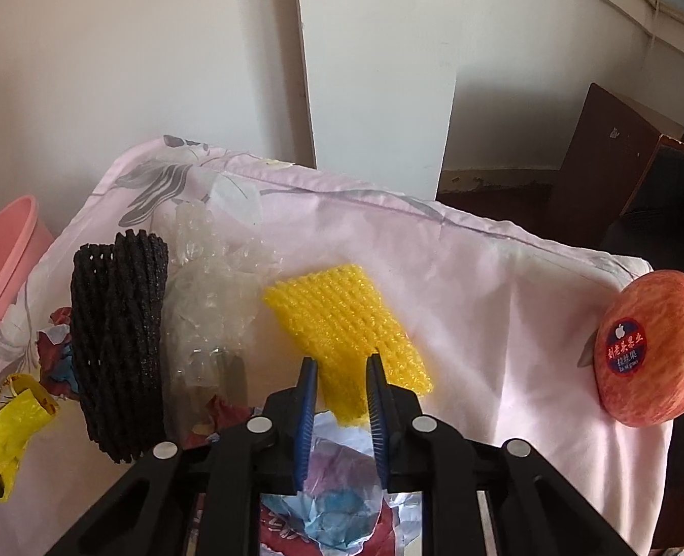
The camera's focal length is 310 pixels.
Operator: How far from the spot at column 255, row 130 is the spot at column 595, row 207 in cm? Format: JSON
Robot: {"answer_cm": 71.8}
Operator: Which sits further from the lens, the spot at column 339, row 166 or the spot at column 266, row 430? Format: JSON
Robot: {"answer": "spot at column 339, row 166"}
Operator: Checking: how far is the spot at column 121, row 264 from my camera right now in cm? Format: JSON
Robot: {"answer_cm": 10.0}
